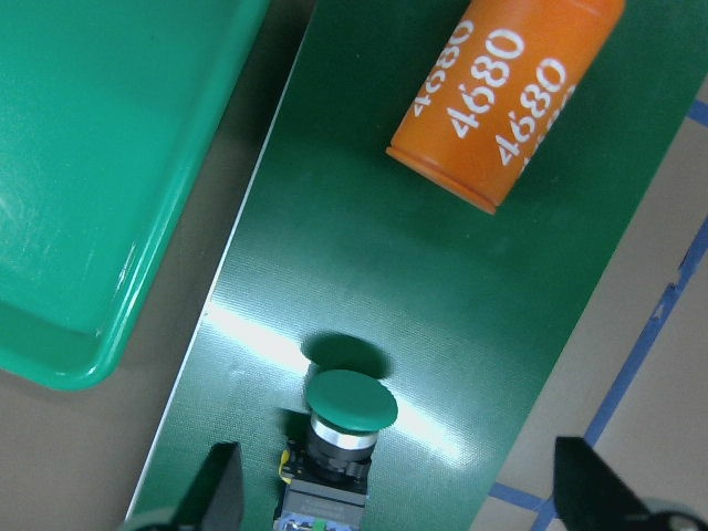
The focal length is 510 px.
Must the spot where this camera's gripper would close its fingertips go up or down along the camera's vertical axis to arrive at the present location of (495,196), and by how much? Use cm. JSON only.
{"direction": "up", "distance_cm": 8.1}

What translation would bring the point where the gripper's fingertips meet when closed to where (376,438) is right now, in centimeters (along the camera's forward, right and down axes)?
(5.5, -0.3, 1.5)

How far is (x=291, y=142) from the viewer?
203 millimetres

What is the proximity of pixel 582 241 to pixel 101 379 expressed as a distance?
0.243m

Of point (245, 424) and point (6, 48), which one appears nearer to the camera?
point (245, 424)

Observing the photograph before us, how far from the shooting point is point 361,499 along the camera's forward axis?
21.1cm

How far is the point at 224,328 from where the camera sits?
0.219 meters

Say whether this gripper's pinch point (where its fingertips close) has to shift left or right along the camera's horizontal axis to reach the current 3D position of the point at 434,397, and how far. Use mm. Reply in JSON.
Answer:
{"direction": "right", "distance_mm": 23}

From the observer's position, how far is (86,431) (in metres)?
0.298

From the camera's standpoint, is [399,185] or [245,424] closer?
[399,185]

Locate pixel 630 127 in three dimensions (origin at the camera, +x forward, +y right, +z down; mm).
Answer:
(206, 110, -55)

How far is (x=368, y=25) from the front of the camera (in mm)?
195

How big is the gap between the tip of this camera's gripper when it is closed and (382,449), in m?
0.078

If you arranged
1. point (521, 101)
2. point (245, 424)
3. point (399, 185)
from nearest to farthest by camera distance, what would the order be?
point (521, 101), point (399, 185), point (245, 424)

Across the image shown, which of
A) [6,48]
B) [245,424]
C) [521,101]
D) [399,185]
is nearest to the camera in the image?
[521,101]

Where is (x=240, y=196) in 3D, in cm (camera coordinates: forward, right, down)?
(27.2, -6.1, -3.7)

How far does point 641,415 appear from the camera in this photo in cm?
31.3

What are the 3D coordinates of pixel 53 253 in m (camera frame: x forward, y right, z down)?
(0.272, -0.160, -0.006)

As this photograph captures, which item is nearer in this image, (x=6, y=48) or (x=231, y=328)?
(x=231, y=328)

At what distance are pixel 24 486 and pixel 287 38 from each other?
29.7 centimetres

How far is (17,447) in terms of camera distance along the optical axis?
0.977 feet

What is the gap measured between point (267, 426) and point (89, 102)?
7.14 inches

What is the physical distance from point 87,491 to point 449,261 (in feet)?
0.848

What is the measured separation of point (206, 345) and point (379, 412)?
79 millimetres

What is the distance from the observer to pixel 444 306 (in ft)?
0.722

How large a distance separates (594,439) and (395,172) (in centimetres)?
22.2

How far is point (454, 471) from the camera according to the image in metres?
0.235
